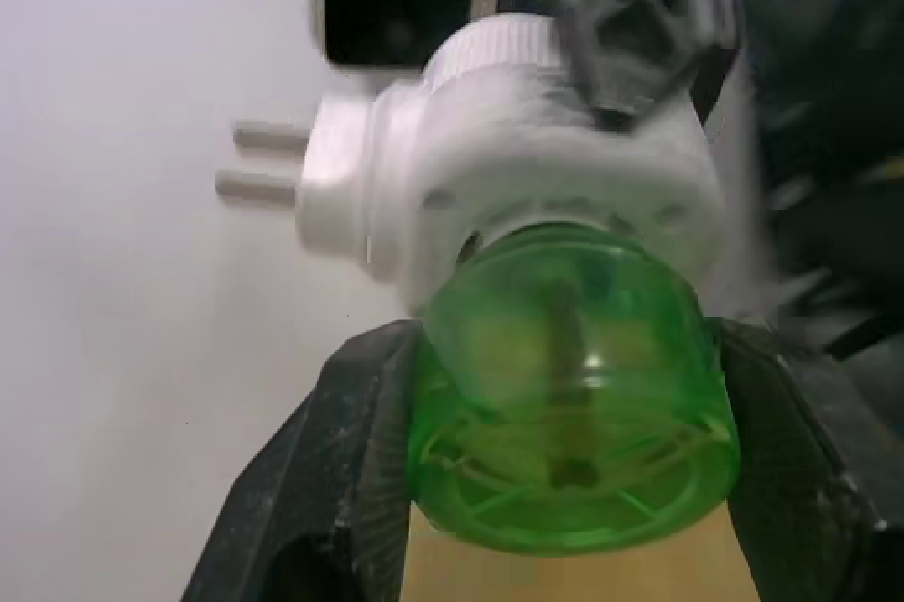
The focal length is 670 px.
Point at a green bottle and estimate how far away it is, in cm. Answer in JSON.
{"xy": [562, 394], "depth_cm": 7.1}
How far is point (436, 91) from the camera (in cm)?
10.4
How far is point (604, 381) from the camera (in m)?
0.072
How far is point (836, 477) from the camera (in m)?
0.061
